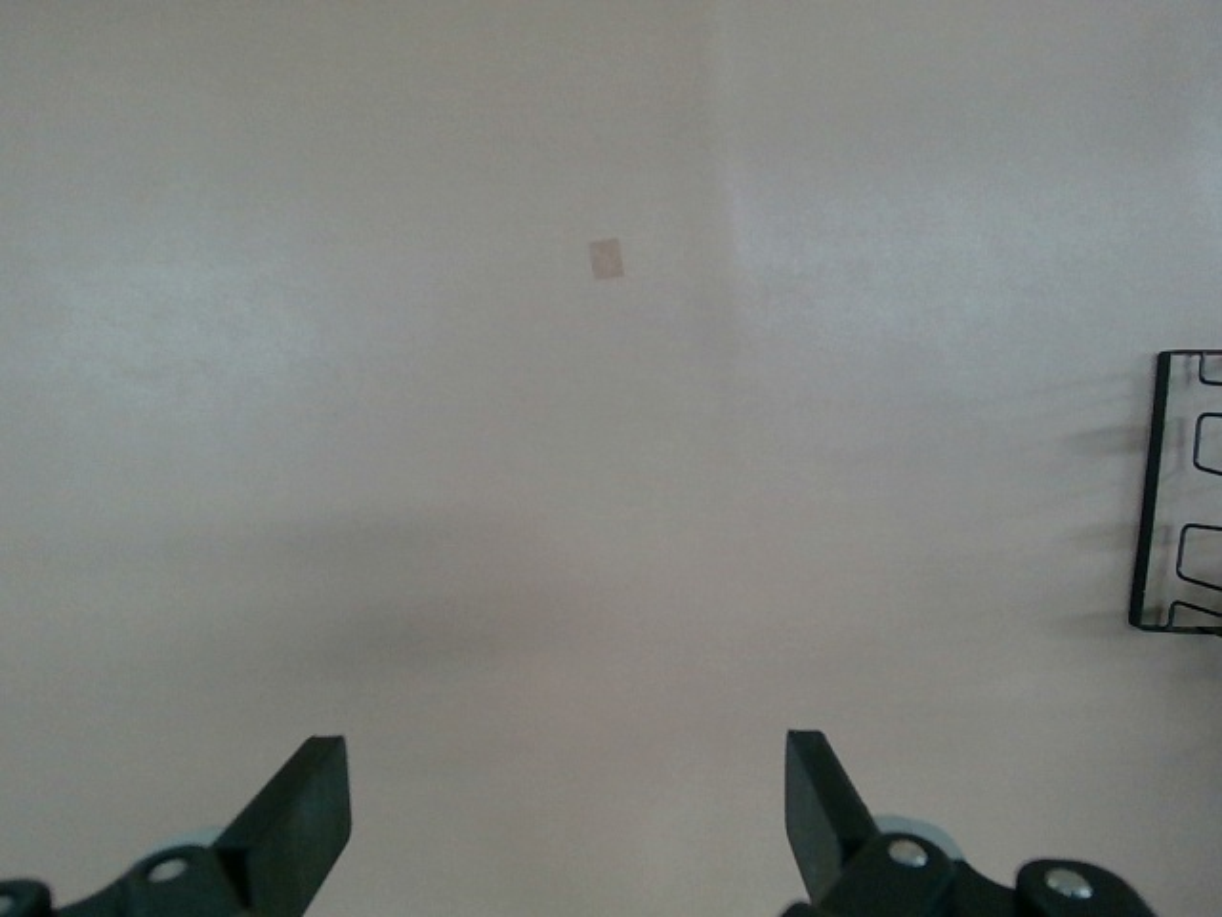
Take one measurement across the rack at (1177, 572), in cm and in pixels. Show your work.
True size: about 22.9 cm
Edges: (1175, 350), (1175, 633)
Size in pixels = 633 - 350 = 283 px
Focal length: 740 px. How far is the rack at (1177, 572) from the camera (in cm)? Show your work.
Distance from the camera = focal length * true size / size in pixels = 740 * 22.9 / 283 = 59.9 cm
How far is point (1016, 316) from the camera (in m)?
0.58
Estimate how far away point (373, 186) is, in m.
0.58
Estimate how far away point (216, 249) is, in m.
0.59
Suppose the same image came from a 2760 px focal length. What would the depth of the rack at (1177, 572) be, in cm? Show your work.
Distance from the camera = focal length * true size / size in pixels = 2760 * 22.9 / 283 = 223.3 cm
